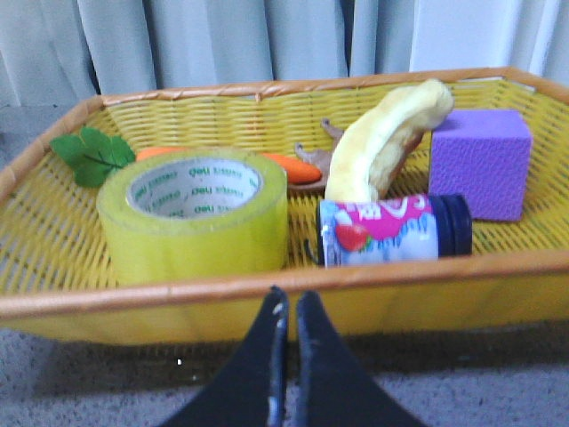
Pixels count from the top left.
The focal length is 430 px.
Query: How far does the camera sit from the purple block at (480, 160) in inches?
Result: That's 11.3 inches.
Query: Distance between the purple block at (480, 160) and the spot at pixel (404, 396) please
Measure in inches.
Result: Approximately 6.4 inches.
Query: Does the banana at (382, 143) lie farther from the camera than the small bottle at (391, 229)?
Result: yep
Query: So which is further, the spot at pixel (482, 401) or the spot at pixel (540, 15)?
Result: The spot at pixel (540, 15) is the farther one.
Query: Could you estimate how much farther the spot at pixel (46, 59) is from the camera than the spot at pixel (404, 396) in inches?
Result: By about 14.2 inches.
Query: Judge whether the spot at pixel (392, 400) lies more than 1 inch away from the camera.
Result: yep
Query: Which object, the spot at pixel (368, 398) or the spot at pixel (187, 234), has more distance to the camera?
Result: The spot at pixel (187, 234) sits farther back.
Query: Based on this photo, what's the distance between the small bottle at (391, 229) and the spot at pixel (187, 234) in inches?
Result: Around 4.1 inches.
